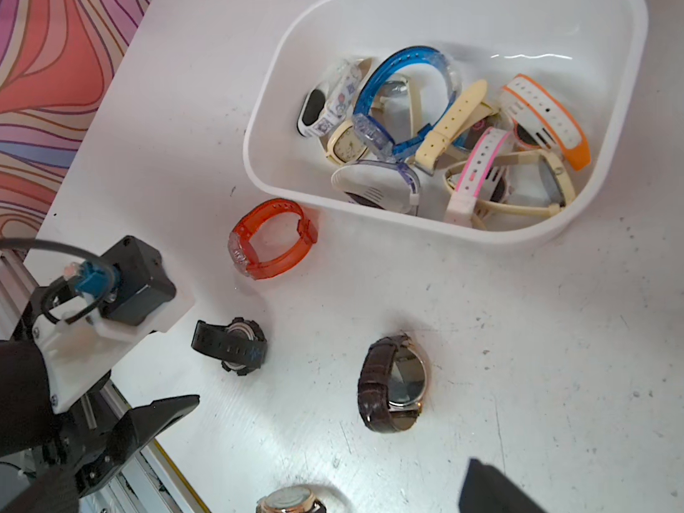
Prompt: Give me the range from the camera to pixel (653, 165). I need it in m.
Response: 0.290 meters

Prompt: Is the camera closer to pixel (28, 138) than to pixel (380, 487)? Return a boolean.
Response: False

Prompt: Estimate the distance between the camera and pixel (513, 214). I need it in m.
Response: 0.301 meters

Prompt: Find the distance between pixel (577, 405) and the camera. I need it in m.
Response: 0.273 meters

